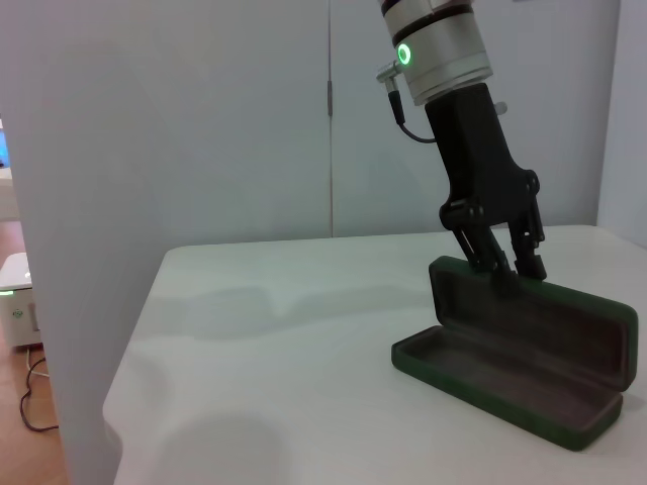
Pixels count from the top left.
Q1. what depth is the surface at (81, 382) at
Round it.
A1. 33 inches

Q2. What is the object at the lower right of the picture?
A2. It is an open, hinged case with a dark green outside.

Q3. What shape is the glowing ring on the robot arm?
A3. Oval

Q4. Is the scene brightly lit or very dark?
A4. Brightly lit

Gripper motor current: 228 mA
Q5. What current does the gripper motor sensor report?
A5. The gripper motor current is 228 mA.

